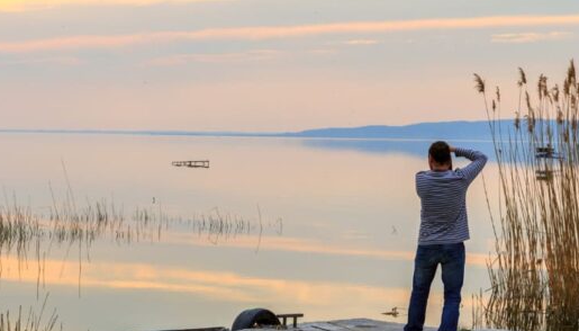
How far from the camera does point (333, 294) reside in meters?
19.0

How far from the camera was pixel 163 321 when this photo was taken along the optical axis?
16.1 m

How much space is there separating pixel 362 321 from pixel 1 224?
1259 cm

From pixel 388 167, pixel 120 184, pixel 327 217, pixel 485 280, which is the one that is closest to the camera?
pixel 485 280

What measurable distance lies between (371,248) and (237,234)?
3007 mm

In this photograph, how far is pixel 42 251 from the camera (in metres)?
22.4

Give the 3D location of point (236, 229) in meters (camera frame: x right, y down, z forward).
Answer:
(-1.17, 1.40, 28.70)

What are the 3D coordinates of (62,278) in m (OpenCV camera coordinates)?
(-3.41, 1.70, 19.35)

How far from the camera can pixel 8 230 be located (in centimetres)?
2367

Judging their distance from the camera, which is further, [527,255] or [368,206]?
[368,206]

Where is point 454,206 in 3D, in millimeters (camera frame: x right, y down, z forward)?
(1252, 313, 10010)

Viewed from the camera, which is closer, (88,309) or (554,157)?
(554,157)

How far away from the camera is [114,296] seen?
58.6ft

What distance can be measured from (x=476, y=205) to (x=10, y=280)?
71.2 feet

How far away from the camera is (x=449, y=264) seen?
1009 cm

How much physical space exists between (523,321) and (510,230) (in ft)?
3.29

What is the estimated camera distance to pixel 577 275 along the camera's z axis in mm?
13286

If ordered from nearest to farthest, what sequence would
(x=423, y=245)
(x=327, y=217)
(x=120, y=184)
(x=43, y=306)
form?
(x=423, y=245), (x=43, y=306), (x=327, y=217), (x=120, y=184)

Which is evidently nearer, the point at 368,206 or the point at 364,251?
the point at 364,251

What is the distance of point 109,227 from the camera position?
2688cm

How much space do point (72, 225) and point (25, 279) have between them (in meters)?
7.72

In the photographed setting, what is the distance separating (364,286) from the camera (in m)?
20.1

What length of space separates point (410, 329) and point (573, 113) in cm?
409
